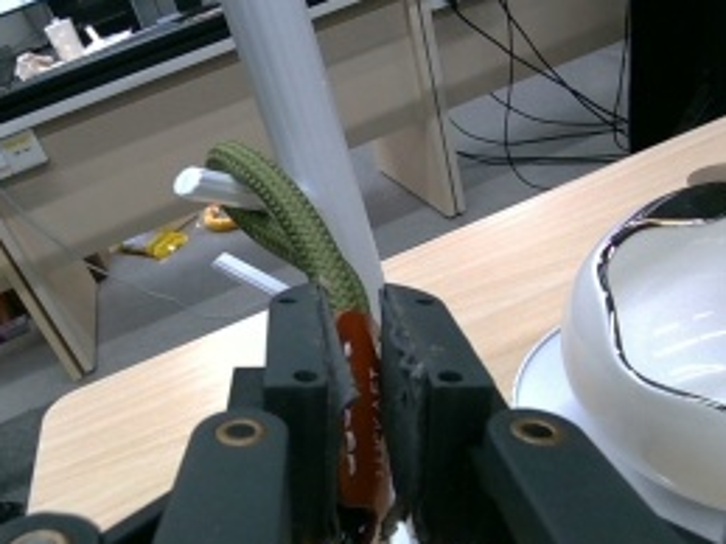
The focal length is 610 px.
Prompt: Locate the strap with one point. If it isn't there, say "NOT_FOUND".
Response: 295,228

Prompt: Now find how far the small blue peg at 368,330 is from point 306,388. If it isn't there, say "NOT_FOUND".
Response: NOT_FOUND

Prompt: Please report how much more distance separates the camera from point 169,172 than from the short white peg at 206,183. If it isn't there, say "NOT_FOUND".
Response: It's 132.3 cm deeper.

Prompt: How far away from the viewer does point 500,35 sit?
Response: Around 161.7 cm.

